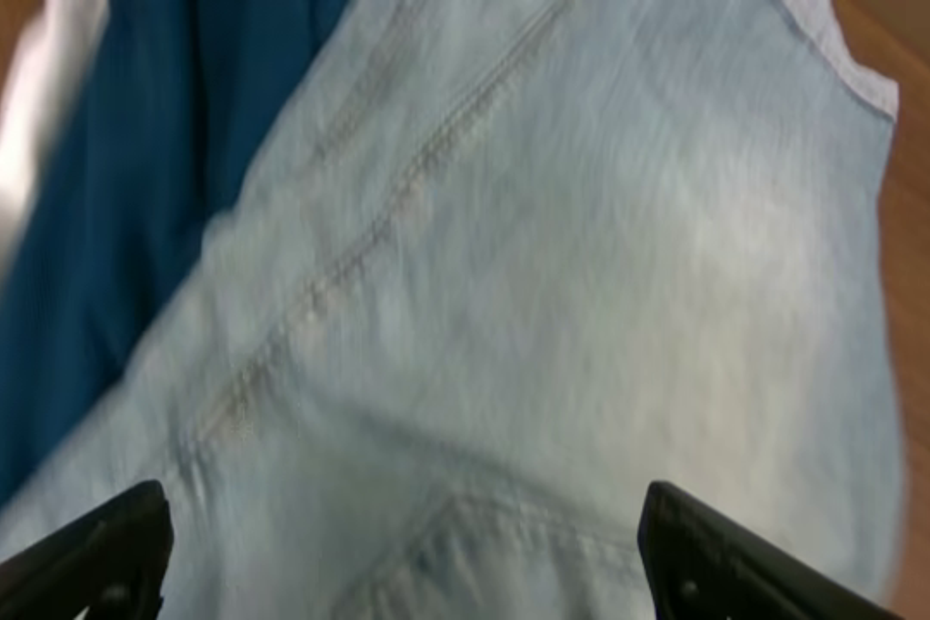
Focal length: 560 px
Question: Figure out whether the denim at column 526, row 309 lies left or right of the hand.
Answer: right

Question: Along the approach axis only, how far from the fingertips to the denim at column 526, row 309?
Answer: roughly 8.2 centimetres

